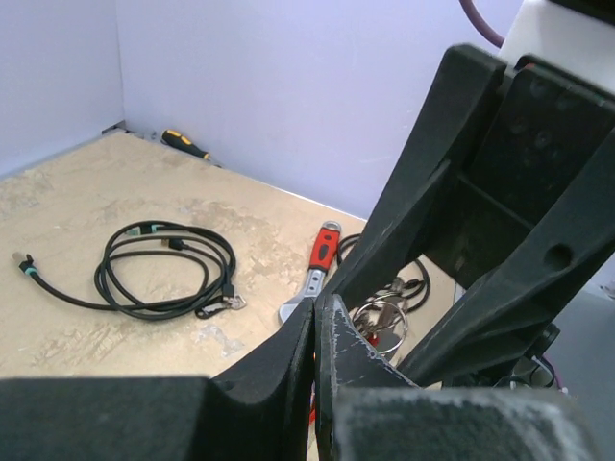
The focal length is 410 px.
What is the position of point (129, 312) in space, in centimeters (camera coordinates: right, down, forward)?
(-19.9, 9.3, 48.2)

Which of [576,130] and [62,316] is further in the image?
[62,316]

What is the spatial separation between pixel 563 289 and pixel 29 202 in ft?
2.314

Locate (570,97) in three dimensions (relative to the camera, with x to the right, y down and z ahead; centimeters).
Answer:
(8.3, -4.2, 12.3)

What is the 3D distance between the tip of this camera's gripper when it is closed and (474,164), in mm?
81

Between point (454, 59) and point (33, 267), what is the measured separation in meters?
0.556

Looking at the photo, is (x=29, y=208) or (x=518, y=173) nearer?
(x=518, y=173)

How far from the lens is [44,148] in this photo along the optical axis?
2.480 feet

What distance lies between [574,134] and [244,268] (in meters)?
0.507

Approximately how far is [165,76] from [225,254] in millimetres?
423

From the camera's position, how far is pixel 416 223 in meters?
0.158

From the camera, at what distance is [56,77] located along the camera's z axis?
0.732 m

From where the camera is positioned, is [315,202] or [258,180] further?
[258,180]

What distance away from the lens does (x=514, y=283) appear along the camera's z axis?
128 millimetres

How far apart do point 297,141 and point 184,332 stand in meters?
0.428

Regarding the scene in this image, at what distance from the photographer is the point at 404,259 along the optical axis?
0.172m

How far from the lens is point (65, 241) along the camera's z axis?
0.582 m

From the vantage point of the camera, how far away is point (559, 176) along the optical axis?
135 mm

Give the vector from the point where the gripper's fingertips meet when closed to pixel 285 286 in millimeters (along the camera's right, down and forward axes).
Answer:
(-34, 53, 431)

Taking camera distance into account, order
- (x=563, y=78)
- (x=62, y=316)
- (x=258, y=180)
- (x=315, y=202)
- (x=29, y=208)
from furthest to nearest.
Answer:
(x=258, y=180), (x=315, y=202), (x=29, y=208), (x=62, y=316), (x=563, y=78)

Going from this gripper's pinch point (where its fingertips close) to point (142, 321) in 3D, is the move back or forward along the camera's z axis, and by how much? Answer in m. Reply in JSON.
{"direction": "forward", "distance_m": 0.349}

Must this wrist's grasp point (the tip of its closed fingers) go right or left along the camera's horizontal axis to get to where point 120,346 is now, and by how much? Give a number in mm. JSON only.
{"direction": "left", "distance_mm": 208}

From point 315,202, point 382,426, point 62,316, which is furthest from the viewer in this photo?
point 315,202

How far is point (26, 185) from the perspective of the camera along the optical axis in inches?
26.24

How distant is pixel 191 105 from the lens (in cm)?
83.6

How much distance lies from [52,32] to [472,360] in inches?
31.80

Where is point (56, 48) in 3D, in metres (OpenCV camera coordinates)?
(-0.410, -0.299, 0.713)
